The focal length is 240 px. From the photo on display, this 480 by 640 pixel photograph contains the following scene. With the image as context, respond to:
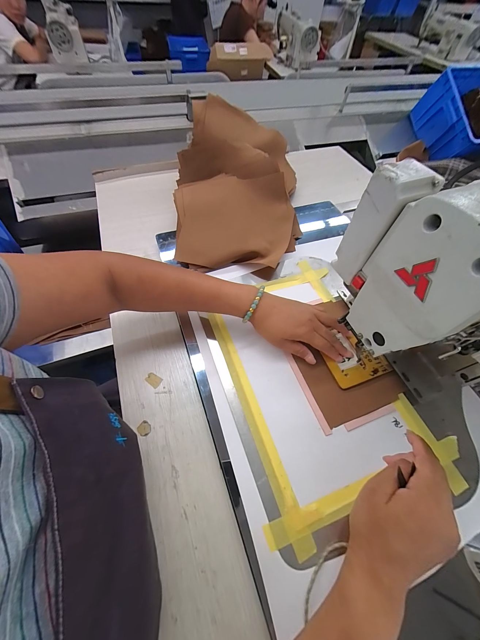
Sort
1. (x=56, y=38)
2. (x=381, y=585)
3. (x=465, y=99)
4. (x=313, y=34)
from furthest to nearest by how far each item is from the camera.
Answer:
(x=313, y=34) > (x=56, y=38) > (x=465, y=99) > (x=381, y=585)

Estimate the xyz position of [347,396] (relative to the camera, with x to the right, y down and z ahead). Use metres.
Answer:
(0.160, 0.113, 0.353)

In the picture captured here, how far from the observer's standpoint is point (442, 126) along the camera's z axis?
3.586 ft

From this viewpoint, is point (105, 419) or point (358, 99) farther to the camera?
point (358, 99)

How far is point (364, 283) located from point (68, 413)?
33.6cm

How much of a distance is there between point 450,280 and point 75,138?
47.30 inches

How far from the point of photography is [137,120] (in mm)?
902

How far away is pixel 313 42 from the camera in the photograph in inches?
64.80

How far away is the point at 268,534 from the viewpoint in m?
0.269

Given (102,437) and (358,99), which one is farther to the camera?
(358,99)

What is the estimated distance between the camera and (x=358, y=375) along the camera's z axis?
14.48 inches

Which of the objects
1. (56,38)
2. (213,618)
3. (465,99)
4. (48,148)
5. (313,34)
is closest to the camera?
(213,618)

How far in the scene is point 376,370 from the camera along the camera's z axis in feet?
1.217

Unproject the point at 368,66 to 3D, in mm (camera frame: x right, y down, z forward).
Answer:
(833, -1650, 1551)

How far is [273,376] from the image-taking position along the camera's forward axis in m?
0.368

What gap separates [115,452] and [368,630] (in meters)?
0.258

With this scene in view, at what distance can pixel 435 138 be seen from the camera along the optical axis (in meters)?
1.124

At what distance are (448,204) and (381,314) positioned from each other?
12.1cm

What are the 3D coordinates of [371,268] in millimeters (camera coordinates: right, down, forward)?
(148, -58, 268)

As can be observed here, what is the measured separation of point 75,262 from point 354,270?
1.120 feet

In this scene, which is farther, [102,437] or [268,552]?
[268,552]

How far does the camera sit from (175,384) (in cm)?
37.4

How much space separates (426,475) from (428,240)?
21.7 cm
